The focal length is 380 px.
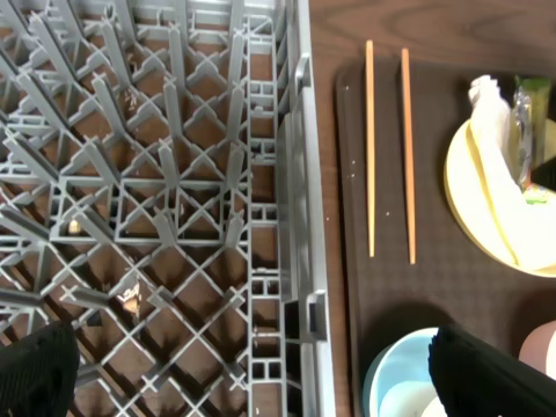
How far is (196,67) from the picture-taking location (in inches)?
15.17

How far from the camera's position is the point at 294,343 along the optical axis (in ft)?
1.034

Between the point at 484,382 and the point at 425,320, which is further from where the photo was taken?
the point at 425,320

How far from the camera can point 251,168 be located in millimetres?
366

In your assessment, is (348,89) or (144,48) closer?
(144,48)

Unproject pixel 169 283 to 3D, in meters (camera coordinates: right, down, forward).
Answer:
(-0.095, 0.065, 0.323)

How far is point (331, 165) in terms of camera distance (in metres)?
0.389

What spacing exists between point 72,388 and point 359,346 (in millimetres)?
286

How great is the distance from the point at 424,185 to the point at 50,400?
0.385 meters

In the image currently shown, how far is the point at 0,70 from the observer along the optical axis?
33.2 cm

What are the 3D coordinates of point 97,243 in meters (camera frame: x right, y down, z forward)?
(-0.154, 0.030, 0.312)

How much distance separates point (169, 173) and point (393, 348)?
22.7 centimetres

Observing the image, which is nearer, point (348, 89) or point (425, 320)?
point (425, 320)

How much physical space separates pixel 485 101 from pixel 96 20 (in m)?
0.417

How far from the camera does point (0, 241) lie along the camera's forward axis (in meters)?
0.294

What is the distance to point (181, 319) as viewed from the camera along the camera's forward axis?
305 mm

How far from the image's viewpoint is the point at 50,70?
35.6 centimetres

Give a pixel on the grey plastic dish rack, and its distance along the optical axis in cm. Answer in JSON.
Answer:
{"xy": [114, 174], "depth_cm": 31.3}
